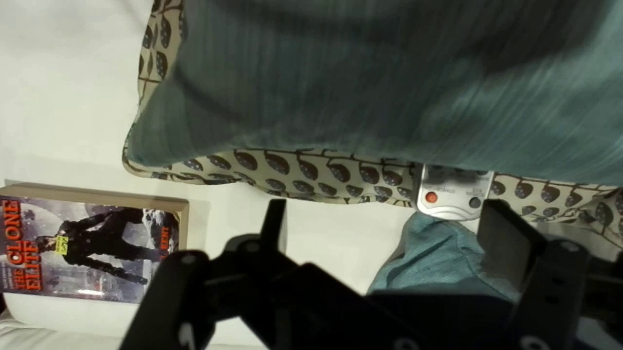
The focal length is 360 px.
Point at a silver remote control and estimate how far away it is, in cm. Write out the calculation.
Position in the image: (452, 196)
Edge pixels: (418, 190), (486, 197)
Size in the image = √((486 − 418)² + (197 − 190)²) = 68 px
True size ≈ 4.4 cm
Distance = focal length × true size ÷ size in the image = 360 × 4.4 ÷ 68 = 23.3 cm
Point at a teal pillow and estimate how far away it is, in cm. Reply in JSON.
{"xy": [364, 92], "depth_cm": 11.8}
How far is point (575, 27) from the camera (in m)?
0.10
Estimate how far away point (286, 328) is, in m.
0.10
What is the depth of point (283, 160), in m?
0.25
